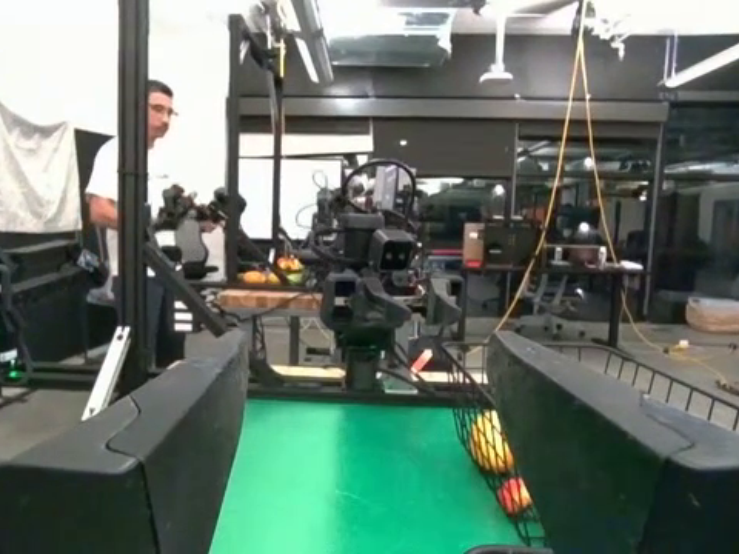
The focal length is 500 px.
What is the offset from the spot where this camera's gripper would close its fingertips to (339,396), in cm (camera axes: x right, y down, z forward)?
(-4.9, 16.3, 65.1)

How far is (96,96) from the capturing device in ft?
11.625

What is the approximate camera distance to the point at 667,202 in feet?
14.184

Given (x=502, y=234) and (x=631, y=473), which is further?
(x=502, y=234)

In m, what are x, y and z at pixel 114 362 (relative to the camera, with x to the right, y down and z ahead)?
(-0.368, 0.123, 0.698)

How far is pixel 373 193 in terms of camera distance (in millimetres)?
699

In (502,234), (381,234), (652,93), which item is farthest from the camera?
(652,93)

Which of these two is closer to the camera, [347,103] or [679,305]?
[347,103]

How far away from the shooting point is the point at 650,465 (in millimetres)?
63

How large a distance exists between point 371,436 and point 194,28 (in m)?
3.026

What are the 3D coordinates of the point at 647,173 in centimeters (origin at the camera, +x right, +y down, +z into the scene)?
(221.6, -83.3, 415.9)

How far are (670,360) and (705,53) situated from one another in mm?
2331

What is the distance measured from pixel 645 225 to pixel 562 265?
3.329 feet

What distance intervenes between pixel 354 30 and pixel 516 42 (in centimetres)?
141.8

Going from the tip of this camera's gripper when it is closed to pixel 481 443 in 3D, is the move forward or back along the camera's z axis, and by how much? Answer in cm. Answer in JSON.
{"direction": "forward", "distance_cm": 46.3}

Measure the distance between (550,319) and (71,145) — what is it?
149.70 inches

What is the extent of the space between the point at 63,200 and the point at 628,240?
4.331m

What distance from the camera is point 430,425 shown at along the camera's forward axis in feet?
2.278

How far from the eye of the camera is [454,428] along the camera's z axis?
692mm

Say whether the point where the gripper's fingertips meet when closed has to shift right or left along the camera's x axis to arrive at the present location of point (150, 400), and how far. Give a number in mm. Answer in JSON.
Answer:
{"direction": "left", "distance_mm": 35}

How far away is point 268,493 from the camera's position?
50.7 cm

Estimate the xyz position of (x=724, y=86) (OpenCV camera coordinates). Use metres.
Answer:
(2.793, -1.502, 4.128)

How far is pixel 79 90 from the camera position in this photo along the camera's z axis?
3.455m

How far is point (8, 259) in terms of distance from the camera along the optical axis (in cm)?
76.1

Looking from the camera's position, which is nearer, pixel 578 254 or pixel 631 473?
pixel 631 473

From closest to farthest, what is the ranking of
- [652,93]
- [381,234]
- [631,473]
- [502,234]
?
[631,473] < [381,234] < [502,234] < [652,93]

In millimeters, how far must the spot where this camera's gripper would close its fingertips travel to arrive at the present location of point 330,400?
677
